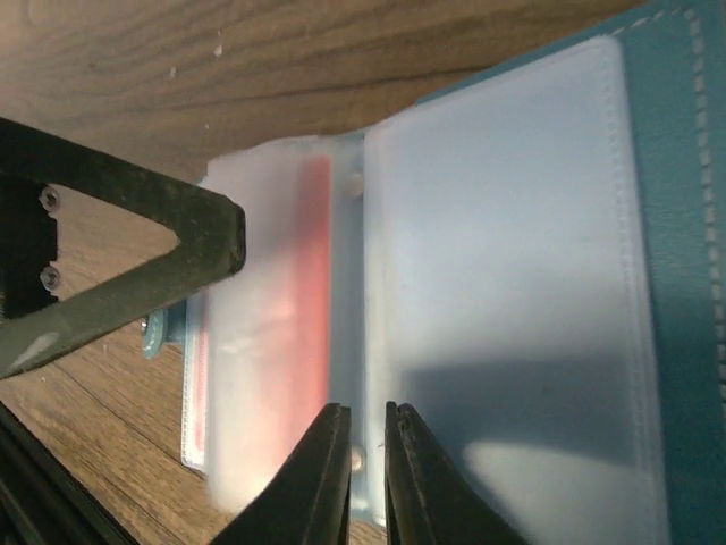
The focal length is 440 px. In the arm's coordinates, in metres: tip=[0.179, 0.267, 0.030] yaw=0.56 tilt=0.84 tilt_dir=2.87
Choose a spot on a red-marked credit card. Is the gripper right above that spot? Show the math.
Red-marked credit card: at (297, 318)
Spot straight below the gripper: (386, 427)
Gap right in the picture ≈ -0.023 m
Gap up in the picture ≈ 0.025 m
Picture right, in the arm's axes = (cos(yaw), sin(yaw)) = (cos(0.56), sin(0.56)) = (0.847, 0.531)
Picture up, in the arm's axes = (-sin(yaw), cos(yaw)) = (-0.531, 0.847)
Move = gap right × picture right + gap up × picture up = -0.023 × (0.847, 0.531) + 0.025 × (-0.531, 0.847) = (-0.033, 0.009) m
Target = tip + move = (0.179, 0.267) + (-0.033, 0.009) = (0.146, 0.276) m
Distance to move = √((-0.033)² + 0.009²) = 0.034 m
Lined up (within 0.02 m)? 0.034 ≥ 0.02, so no
